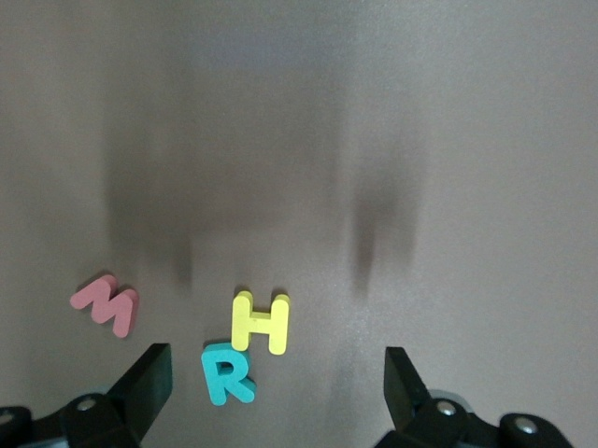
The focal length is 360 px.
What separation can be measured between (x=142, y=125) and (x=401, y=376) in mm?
164

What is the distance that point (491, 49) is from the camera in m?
0.166

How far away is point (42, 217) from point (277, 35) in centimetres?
15.6

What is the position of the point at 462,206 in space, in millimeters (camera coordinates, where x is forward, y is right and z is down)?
(181, 81, -11)

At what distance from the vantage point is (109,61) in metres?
0.176

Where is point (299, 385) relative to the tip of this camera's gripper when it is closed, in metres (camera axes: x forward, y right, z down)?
(0.041, 0.009, 0.027)

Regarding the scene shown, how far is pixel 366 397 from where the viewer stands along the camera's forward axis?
20.5 centimetres

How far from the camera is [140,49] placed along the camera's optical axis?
17.4 cm

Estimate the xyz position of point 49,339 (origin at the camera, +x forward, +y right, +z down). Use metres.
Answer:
(0.208, -0.146, 0.065)

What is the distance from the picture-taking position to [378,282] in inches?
7.52

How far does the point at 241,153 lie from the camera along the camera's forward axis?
0.181 metres

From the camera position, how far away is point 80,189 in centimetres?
18.9

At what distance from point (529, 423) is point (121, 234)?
19.1 centimetres

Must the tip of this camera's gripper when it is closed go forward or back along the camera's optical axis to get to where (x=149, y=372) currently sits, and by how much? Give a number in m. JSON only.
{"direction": "back", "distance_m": 0.036}

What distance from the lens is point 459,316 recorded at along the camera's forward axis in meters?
0.193

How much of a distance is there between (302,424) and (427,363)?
0.080m

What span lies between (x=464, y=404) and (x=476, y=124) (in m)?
0.153

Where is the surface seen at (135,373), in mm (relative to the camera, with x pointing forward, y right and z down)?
(123, -57, 50)

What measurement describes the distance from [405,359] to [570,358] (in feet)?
0.403

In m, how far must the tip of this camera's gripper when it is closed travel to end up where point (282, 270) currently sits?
0.049

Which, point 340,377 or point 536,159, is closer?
point 536,159

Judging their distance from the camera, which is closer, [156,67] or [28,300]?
[156,67]

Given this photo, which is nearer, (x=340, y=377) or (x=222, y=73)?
(x=222, y=73)

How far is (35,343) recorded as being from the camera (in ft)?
0.685

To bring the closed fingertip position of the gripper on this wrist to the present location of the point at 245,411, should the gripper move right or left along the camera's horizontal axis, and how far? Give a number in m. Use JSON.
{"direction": "left", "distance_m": 0.023}
